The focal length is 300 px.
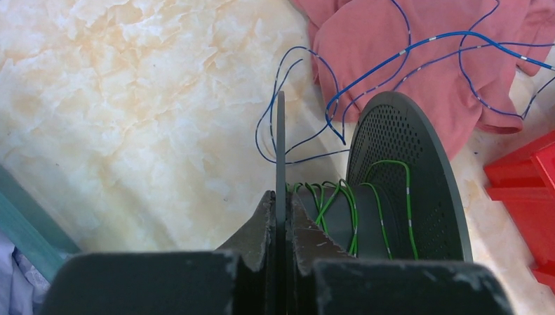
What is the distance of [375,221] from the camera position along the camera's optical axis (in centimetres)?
16.8

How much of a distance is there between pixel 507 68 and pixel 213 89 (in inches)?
11.26

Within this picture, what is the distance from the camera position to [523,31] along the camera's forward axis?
32.0 centimetres

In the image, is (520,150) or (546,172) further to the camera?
(520,150)

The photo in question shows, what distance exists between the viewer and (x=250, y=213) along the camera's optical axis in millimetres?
300

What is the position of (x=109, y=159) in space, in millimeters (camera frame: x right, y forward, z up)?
(-167, 304, -2)

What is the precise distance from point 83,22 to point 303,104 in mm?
248

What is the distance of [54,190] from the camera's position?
0.299 meters

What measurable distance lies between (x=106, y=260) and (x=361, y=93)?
26.3 cm

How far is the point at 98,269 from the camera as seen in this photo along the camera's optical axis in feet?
0.107

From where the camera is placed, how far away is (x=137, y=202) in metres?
0.299

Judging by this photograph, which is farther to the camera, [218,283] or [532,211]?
[532,211]

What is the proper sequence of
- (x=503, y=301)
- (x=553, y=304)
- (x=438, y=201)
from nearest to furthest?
(x=503, y=301), (x=438, y=201), (x=553, y=304)

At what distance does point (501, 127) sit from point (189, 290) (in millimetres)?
359

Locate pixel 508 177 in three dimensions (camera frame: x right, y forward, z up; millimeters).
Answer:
(215, 276, -19)

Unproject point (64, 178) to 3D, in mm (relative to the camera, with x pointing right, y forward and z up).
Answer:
(-211, 301, -21)

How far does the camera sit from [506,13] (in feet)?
0.887

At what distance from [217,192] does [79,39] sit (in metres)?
0.217

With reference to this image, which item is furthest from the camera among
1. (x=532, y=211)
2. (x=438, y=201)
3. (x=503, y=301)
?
(x=532, y=211)

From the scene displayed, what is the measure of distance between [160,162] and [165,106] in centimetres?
5.8

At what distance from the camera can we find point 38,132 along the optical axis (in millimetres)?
306

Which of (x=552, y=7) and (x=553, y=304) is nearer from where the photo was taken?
(x=553, y=304)

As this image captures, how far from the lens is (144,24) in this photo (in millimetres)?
322
